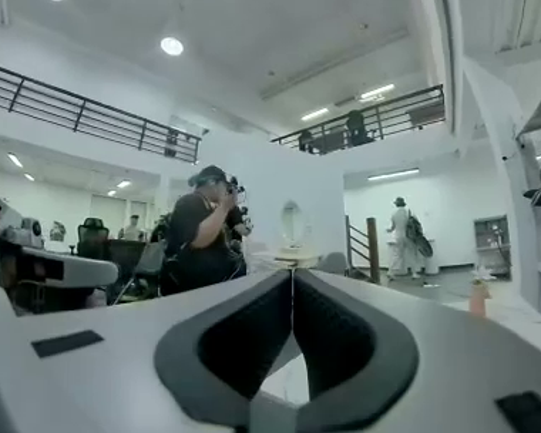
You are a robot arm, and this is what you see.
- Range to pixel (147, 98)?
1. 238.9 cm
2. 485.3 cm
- 2
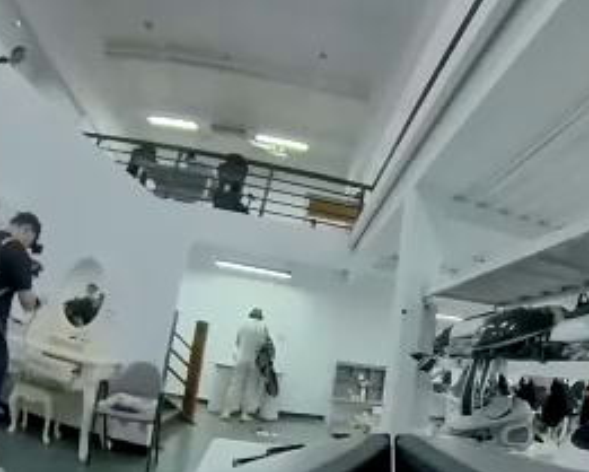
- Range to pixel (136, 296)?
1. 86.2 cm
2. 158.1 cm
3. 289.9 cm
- 3
